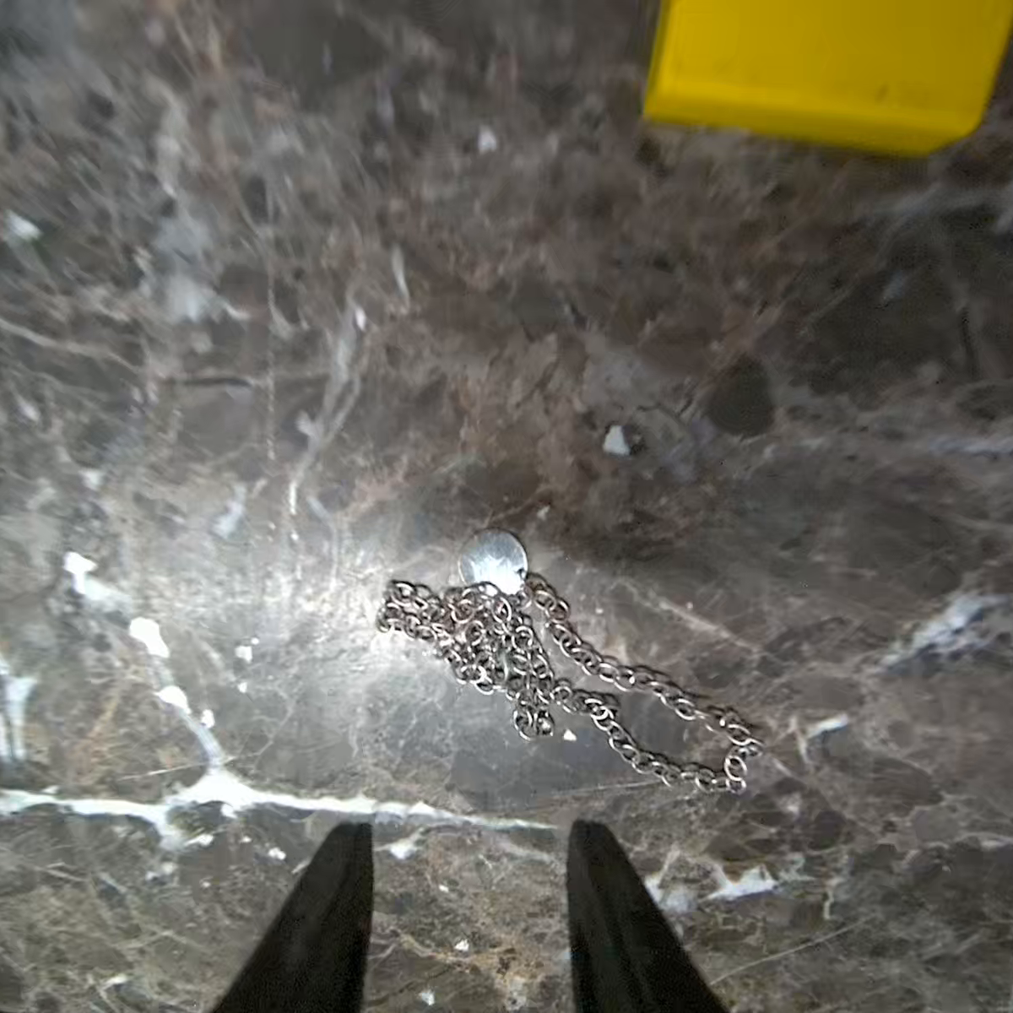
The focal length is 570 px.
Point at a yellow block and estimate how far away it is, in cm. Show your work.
Position in the image: (877, 75)
Endpoints: (650, 77), (995, 77)
Apparent span = 995 - 650 = 345 px
Physical span ≈ 6.0 cm
Depth = focal length × physical span / apparent span = 570 × 6.0 / 345 = 9.9 cm
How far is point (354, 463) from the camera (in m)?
0.143
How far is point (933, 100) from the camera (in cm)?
10.3
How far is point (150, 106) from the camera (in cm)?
12.4
